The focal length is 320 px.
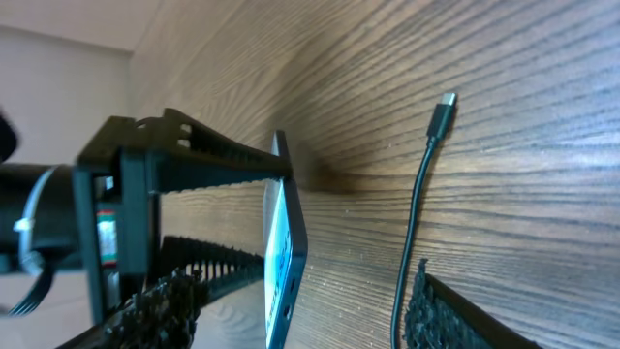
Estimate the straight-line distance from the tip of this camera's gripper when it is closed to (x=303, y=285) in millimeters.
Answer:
220

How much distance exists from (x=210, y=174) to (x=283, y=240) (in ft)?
0.158

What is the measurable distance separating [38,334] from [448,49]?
0.950 meters

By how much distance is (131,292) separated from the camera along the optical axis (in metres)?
0.166

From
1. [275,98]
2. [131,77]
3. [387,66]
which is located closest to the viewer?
[387,66]

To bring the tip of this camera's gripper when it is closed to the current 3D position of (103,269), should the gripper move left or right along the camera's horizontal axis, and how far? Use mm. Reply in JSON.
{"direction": "left", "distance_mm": 97}

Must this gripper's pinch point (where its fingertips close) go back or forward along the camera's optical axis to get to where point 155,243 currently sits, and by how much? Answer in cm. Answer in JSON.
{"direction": "forward", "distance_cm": 6.8}

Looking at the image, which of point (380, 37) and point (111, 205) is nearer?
point (111, 205)

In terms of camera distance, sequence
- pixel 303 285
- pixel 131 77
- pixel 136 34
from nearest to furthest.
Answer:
1. pixel 303 285
2. pixel 136 34
3. pixel 131 77

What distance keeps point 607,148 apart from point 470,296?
101 mm

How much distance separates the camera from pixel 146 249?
14.9 centimetres

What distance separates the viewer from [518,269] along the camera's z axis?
0.535 ft

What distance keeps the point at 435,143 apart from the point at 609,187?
80 millimetres

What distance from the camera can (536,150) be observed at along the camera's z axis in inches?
6.09

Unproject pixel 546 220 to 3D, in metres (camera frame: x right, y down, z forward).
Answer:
(0.117, 0.023, 0.153)

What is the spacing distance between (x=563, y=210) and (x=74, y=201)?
0.231 meters

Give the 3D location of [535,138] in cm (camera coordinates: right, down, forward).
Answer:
(11.3, -1.7, 15.5)

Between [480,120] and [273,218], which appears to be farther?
[273,218]

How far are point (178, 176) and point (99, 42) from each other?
0.800m

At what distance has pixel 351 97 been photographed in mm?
245

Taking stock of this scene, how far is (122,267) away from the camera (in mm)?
150

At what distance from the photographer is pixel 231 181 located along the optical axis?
0.524ft

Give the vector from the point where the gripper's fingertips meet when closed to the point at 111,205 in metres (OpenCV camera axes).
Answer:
(-0.085, -0.021, 0.042)

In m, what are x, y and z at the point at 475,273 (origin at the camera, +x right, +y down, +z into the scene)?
(0.097, 0.058, 0.180)

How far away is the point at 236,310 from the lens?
1.361 feet

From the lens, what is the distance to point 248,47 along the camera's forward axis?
361 mm

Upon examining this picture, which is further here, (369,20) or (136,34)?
(136,34)
